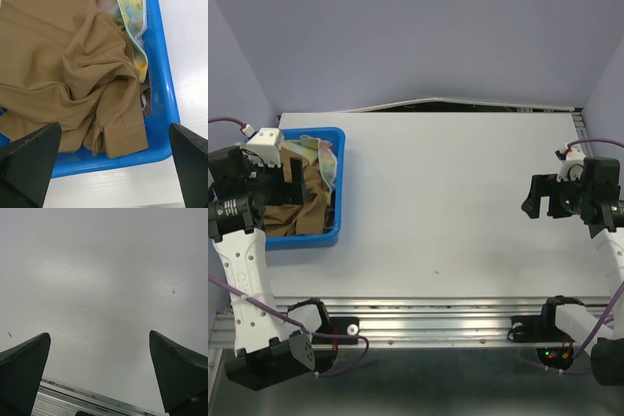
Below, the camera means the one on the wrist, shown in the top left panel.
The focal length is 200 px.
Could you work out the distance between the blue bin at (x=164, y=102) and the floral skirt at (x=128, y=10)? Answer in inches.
5.9in

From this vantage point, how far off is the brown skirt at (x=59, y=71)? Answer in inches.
11.9in

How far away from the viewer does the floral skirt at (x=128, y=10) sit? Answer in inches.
11.7in

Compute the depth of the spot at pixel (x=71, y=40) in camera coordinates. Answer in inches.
11.7in

